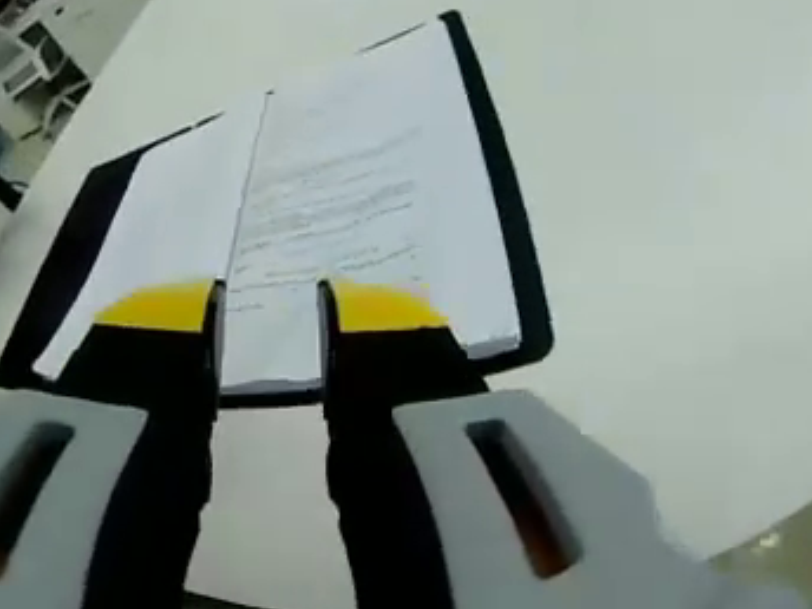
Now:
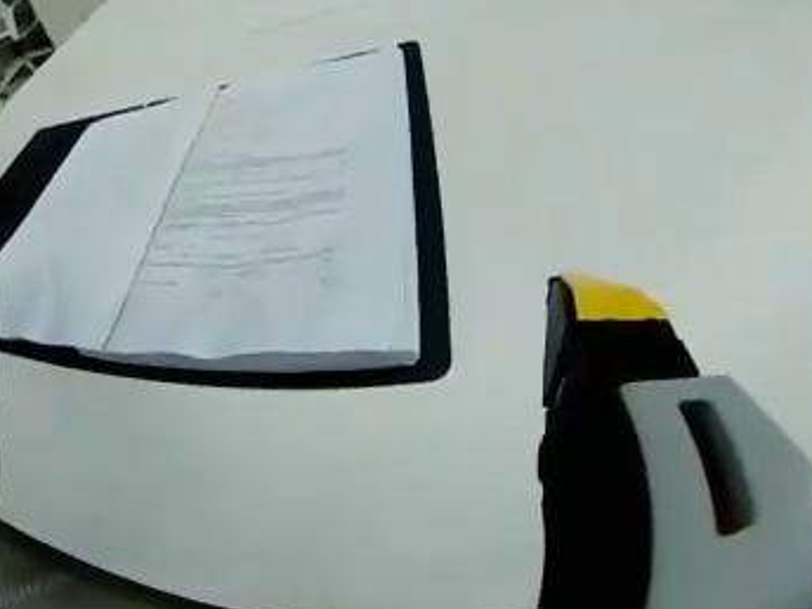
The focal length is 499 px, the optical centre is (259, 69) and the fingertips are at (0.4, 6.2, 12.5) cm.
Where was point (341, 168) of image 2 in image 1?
[407, 157]
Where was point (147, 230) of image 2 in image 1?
[223, 255]
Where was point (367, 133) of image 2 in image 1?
[426, 115]
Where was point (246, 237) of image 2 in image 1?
[325, 246]
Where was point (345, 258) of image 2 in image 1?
[430, 251]
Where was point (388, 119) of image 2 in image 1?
[444, 96]
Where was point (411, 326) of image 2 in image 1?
[509, 310]
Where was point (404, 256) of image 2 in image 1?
[490, 237]
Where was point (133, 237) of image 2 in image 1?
[210, 264]
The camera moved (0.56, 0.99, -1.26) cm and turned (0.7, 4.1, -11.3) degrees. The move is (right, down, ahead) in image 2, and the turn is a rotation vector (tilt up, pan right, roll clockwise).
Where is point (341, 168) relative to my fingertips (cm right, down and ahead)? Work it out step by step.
Same point in image 1: (407, 157)
Lens distortion: too large to triangulate
Depth ~ 33.2 cm
Right of the camera ~ 5.5 cm
Down from the camera ~ 6.8 cm
Offset = (right, down, depth) - fingertips = (5.5, 6.8, 33.2) - (0.4, 6.2, 12.5) = (5.1, 0.6, 20.7) cm
Between the fingers? no
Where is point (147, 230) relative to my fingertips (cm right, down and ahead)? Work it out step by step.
Same point in image 1: (223, 255)
Lens distortion: small
With the camera's turn undone = (223, 255) rotated by (-0.7, -4.1, 11.3) degrees = (150, 250)
Parallax in y = 250 - 230 = 20 px
Pixels from centre = 250 - 69 = 181 px
Depth = (focal length * move down - pixels from centre * move ahead) / parallax = (499 * 0.99 - 181 * (-1.26)) / 20 = (494.01 - (-228.06)) / 20 = 722.07 / 20 = 36.1 cm
Right of the camera ~ -8.6 cm
Down from the camera ~ 12.3 cm
Offset = (right, down, depth) - fingertips = (-8.6, 12.3, 36.1) - (0.4, 6.2, 12.5) = (-9.0, 6.1, 23.6) cm
Between the fingers? no
